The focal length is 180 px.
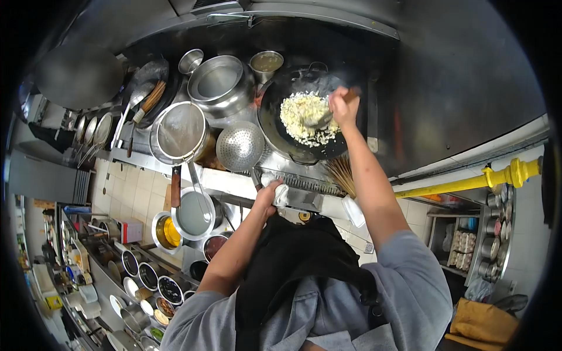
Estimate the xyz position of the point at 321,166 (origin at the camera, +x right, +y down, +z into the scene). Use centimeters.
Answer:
(18.4, -7.3, 82.2)

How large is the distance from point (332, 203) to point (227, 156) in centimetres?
52.5

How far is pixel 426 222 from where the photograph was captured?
1.310 m

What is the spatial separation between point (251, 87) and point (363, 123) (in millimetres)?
593

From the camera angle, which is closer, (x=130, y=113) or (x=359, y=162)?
(x=359, y=162)

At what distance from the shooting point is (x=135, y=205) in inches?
60.76

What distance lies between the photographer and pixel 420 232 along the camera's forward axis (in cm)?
131.4

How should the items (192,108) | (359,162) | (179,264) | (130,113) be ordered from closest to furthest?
(359,162) < (192,108) < (130,113) < (179,264)

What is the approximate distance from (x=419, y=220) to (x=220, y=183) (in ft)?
5.762

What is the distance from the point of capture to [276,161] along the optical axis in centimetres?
83.9

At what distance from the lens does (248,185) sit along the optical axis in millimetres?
762

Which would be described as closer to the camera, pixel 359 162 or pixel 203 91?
pixel 359 162

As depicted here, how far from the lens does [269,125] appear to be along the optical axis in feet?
2.448

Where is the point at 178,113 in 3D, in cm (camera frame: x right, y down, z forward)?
(-44.0, -29.5, 63.9)

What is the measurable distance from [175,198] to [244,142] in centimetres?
42.1

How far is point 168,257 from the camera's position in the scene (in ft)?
4.732

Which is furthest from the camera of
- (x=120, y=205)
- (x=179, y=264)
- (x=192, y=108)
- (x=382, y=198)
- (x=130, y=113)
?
(x=120, y=205)

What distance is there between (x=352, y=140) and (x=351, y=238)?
1242 mm

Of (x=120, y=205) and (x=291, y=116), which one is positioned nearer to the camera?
(x=291, y=116)

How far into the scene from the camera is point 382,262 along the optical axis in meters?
0.263

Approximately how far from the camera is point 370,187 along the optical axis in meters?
0.397

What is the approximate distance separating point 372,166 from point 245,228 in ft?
1.233

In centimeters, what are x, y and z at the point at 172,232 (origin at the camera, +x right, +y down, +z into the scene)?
(-68.1, 31.1, 95.2)
